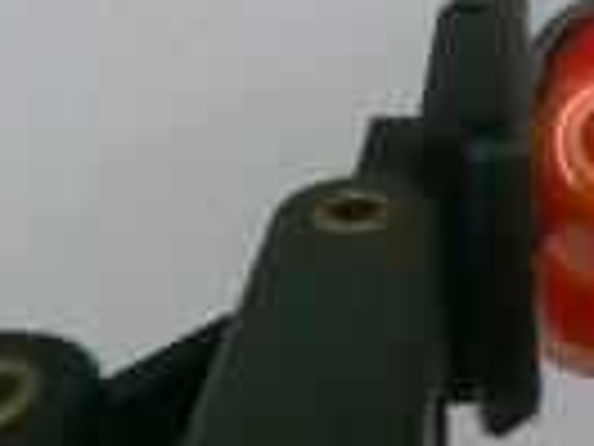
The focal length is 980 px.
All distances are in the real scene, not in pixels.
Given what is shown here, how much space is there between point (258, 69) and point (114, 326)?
6.4 centimetres

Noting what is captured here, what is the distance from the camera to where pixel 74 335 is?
0.654 ft

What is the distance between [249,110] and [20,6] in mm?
66

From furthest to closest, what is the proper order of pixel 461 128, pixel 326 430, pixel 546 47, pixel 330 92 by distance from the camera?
1. pixel 330 92
2. pixel 546 47
3. pixel 461 128
4. pixel 326 430

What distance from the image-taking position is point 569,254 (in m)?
0.102

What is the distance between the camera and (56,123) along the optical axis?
22.7cm

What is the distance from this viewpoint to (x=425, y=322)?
6.6cm

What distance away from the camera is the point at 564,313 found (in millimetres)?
106

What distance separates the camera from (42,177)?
22.0 centimetres

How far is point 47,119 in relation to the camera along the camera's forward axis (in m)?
0.228

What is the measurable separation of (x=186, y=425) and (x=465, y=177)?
2.9cm

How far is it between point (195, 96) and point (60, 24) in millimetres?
41

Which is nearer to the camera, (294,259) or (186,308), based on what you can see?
(294,259)

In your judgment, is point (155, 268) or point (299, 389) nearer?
point (299, 389)

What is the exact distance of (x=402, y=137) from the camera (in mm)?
93

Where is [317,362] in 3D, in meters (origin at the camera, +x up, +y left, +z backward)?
(-0.009, -0.002, -0.064)

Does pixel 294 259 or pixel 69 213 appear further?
pixel 69 213

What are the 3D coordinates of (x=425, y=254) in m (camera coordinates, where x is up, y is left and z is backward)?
(-0.002, -0.010, -0.073)

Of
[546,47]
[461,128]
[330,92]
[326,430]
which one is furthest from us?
[330,92]

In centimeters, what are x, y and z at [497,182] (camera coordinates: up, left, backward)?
(0.3, -1.6, -8.0)

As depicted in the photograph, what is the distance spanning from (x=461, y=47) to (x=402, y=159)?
14mm

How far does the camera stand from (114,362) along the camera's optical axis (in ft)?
0.638
